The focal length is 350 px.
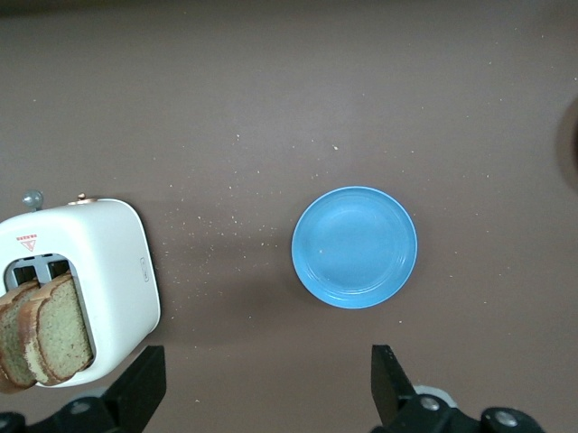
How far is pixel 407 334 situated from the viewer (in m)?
0.595

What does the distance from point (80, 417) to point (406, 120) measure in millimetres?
551

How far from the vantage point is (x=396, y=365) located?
0.127 m

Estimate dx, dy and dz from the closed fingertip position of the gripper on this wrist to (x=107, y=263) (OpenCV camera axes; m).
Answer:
(-0.222, -0.007, 0.274)

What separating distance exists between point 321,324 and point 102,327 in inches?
13.04

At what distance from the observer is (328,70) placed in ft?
1.756

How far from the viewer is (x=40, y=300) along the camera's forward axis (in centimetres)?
36.2

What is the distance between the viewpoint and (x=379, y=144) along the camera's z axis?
55.1 centimetres

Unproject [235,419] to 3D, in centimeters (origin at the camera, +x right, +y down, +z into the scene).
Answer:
(-10.0, 35.4, 61.4)

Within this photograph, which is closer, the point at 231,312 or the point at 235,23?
the point at 235,23

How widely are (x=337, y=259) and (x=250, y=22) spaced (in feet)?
1.281

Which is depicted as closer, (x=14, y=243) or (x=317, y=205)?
(x=14, y=243)

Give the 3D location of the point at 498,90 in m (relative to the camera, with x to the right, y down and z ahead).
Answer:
(0.321, -0.202, 0.540)

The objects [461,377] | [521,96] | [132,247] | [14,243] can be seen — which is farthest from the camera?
[461,377]

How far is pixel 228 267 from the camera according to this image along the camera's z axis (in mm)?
577

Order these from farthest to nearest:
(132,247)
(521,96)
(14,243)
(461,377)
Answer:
(461,377)
(521,96)
(132,247)
(14,243)

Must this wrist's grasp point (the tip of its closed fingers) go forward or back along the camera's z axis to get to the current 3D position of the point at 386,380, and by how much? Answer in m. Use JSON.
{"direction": "back", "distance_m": 0.040}

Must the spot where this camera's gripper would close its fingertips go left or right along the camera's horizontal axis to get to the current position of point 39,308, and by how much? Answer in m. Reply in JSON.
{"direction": "left", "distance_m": 0.248}

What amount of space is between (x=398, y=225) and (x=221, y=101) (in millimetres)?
339

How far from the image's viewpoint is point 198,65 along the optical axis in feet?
1.748

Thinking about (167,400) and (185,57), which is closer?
(185,57)

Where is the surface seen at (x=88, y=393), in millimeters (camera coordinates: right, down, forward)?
(-356, 304, 606)

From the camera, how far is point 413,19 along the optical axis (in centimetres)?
52.6

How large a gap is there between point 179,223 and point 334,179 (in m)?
0.260

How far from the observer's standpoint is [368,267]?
571 mm

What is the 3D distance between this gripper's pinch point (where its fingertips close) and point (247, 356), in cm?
47.2

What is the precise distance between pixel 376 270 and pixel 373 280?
0.019 m
